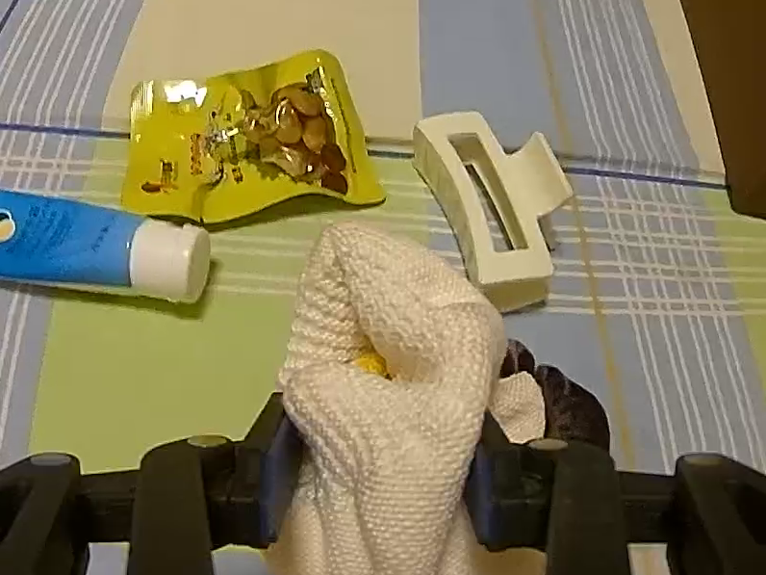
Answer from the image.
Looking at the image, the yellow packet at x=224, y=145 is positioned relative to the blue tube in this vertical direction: up.
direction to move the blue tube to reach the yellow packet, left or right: right
